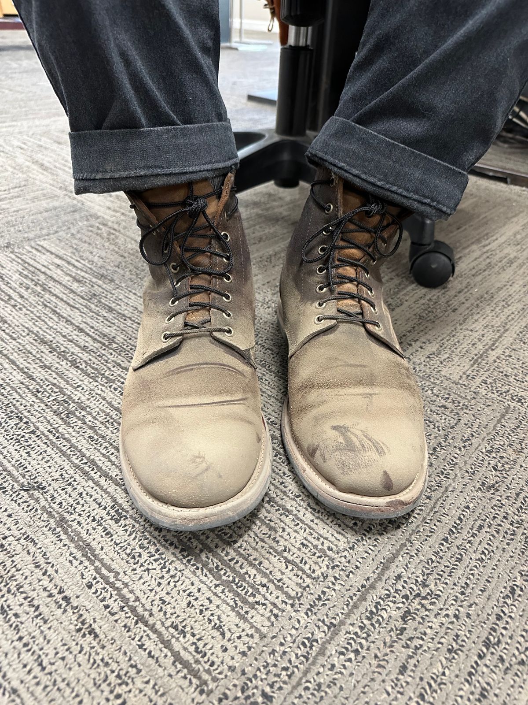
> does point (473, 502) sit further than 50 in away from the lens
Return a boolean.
False
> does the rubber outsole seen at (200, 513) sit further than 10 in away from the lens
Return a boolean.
True
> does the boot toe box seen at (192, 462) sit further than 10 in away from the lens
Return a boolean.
True
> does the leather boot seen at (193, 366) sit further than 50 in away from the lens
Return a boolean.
False
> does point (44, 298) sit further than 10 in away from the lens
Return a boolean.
True
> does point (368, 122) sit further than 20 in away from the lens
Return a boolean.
True
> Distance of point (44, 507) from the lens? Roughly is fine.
21 in.
